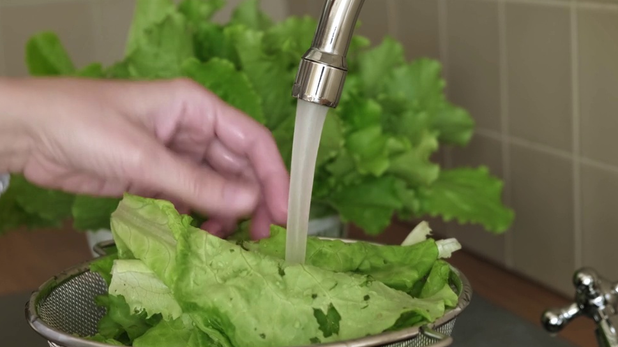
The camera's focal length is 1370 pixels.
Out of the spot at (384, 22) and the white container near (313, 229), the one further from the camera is the spot at (384, 22).
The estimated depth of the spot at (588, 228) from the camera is 103 centimetres.
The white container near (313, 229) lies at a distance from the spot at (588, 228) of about 21 centimetres.
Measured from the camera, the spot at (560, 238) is 107 centimetres away.
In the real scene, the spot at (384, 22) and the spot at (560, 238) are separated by 36 centimetres, point to point.
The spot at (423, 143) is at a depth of 105 centimetres.
